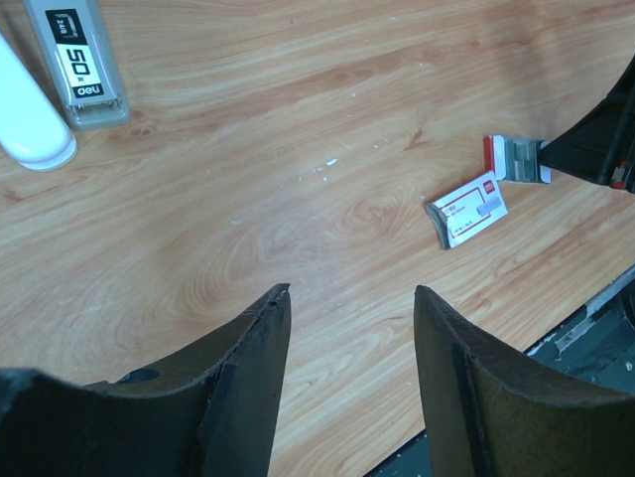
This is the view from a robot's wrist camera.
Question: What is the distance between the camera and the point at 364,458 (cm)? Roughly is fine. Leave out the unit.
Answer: 30

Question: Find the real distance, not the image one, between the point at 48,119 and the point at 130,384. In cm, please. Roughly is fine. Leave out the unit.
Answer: 19

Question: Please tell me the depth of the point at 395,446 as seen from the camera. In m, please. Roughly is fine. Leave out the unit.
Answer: 0.31

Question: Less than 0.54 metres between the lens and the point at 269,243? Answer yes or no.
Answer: Yes

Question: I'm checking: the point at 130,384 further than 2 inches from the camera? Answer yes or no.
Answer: Yes

